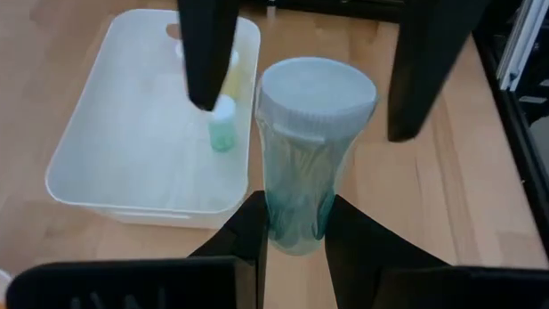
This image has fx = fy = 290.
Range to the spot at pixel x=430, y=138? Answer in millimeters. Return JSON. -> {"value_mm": 339}
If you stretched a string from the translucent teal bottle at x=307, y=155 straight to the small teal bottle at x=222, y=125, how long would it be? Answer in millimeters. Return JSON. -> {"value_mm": 195}
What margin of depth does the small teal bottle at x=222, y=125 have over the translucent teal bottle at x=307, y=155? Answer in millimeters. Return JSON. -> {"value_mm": 185}
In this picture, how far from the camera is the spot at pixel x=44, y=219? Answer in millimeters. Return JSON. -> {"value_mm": 262}
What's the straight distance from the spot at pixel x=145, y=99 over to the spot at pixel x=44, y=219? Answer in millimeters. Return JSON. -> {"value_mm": 155}
